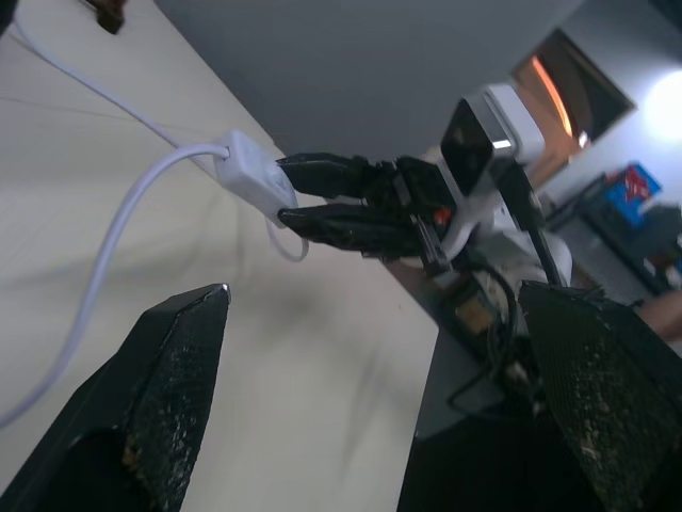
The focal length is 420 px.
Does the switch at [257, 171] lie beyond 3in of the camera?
Yes
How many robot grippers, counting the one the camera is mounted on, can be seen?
Two
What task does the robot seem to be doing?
Handling a white cable
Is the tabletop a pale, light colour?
Yes, the tabletop is a pale off-white.
